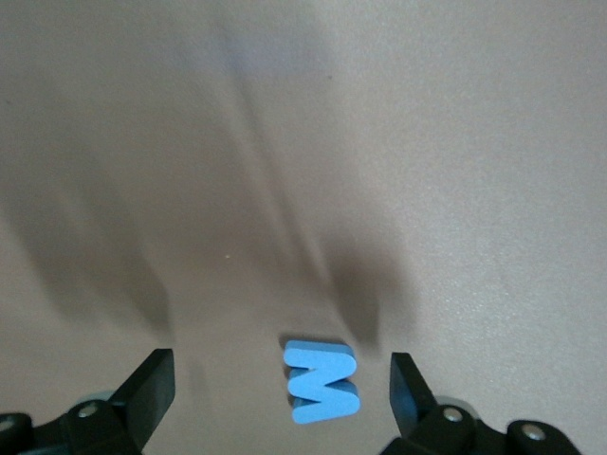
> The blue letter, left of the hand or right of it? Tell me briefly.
Right, judging by the image.
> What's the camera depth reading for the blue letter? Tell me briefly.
0.164m, roughly.
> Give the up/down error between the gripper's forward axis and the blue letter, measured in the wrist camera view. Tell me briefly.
Jog 0.012m down.
